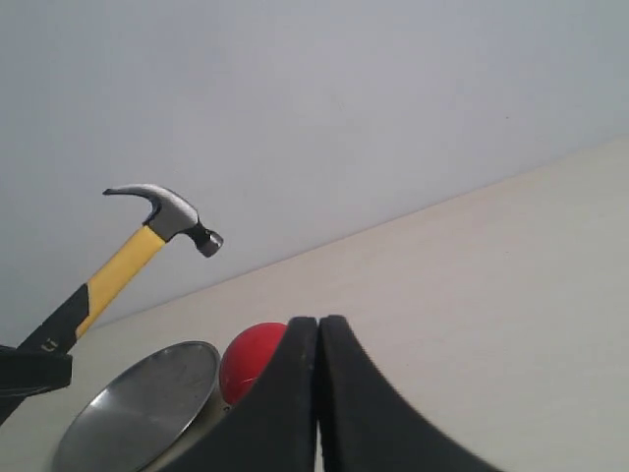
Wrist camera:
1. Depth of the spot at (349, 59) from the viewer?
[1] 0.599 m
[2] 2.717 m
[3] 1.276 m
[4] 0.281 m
[1] 0.599 m
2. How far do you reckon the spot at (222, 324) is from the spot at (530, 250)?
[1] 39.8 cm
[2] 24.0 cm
[1] 39.8 cm
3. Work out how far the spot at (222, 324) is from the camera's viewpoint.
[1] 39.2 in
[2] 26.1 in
[2] 26.1 in
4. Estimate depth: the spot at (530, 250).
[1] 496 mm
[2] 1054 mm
[1] 496 mm
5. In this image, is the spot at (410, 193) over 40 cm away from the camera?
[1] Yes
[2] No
[1] Yes
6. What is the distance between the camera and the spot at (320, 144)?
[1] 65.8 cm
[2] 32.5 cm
[1] 65.8 cm
